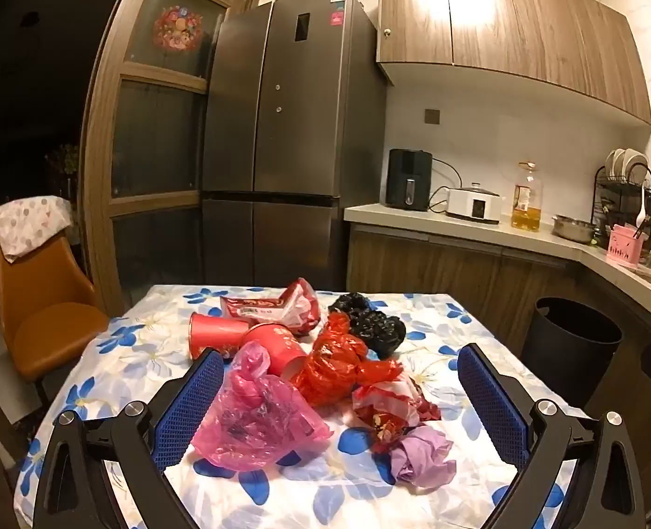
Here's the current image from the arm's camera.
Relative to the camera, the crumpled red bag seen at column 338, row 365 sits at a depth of 28.1 cm.
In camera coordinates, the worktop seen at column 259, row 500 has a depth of 17.4 cm.
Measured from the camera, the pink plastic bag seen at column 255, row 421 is 22.0 cm away.
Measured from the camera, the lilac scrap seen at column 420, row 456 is 20.9 cm away.
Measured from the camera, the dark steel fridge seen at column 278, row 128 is 101.3 cm away.
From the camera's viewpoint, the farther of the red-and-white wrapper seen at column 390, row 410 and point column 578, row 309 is point column 578, row 309.
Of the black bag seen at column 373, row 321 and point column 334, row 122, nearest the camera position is the black bag seen at column 373, row 321.
